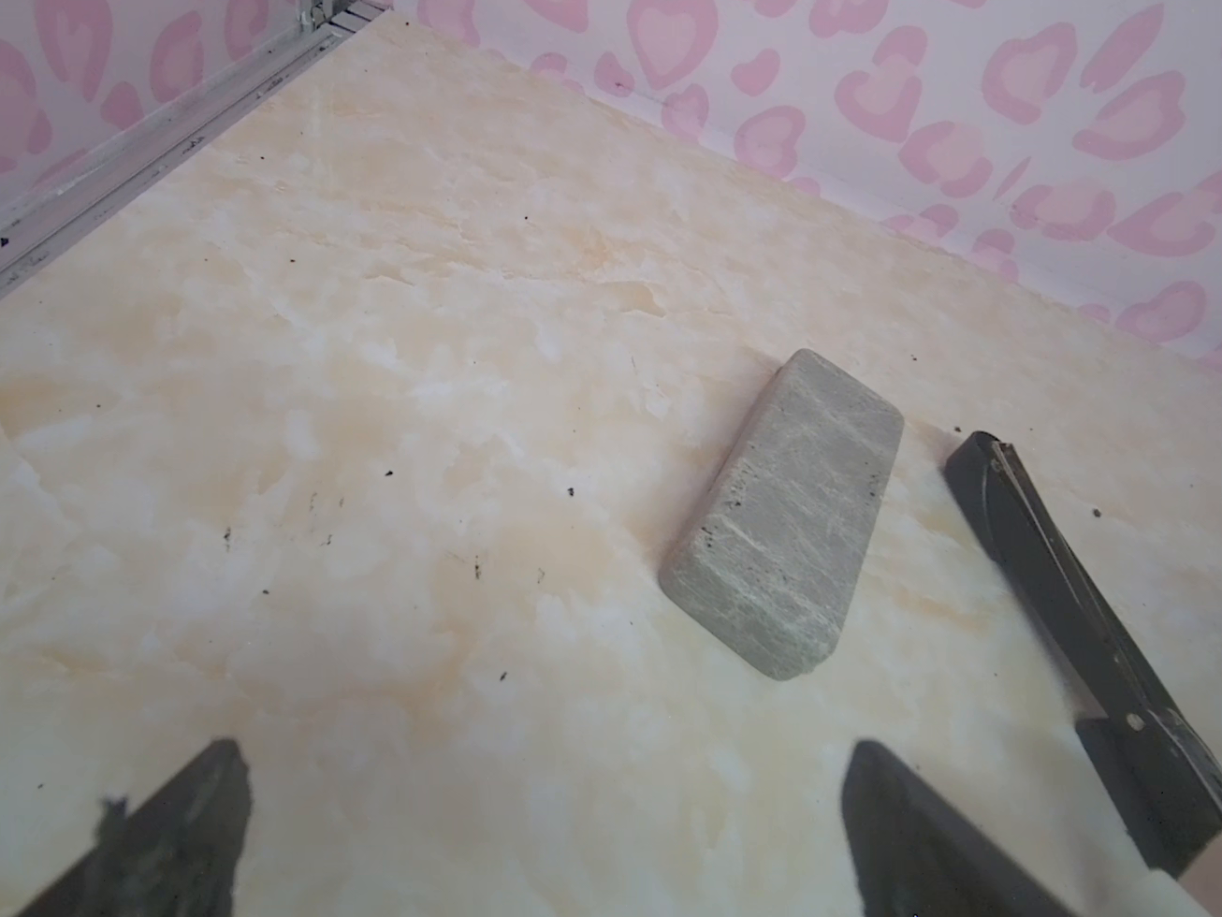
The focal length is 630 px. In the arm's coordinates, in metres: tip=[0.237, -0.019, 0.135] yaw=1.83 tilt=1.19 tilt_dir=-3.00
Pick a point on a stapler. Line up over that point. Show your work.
Stapler: at (1073, 625)
Where the gripper would land: (414, 887)
Error right in the picture ≈ 0.291 m
Error up in the picture ≈ 0.095 m
Picture right, in the arm's axes = (cos(yaw), sin(yaw)) = (cos(1.83), sin(1.83)) = (-0.256, 0.967)
Picture up, in the arm's axes = (-sin(yaw), cos(yaw)) = (-0.967, -0.256)
Move = error right × picture right + error up × picture up = 0.291 × (-0.256, 0.967) + 0.095 × (-0.967, -0.256) = (-0.166, 0.257) m
New position = tip + move = (0.237, -0.019) + (-0.166, 0.257) = (0.071, 0.238) m
Distance to move = √((-0.166)² + 0.257²) = 0.306 m
Lined up before the move (within 0.02 m)? 0.306 ≥ 0.02, so no
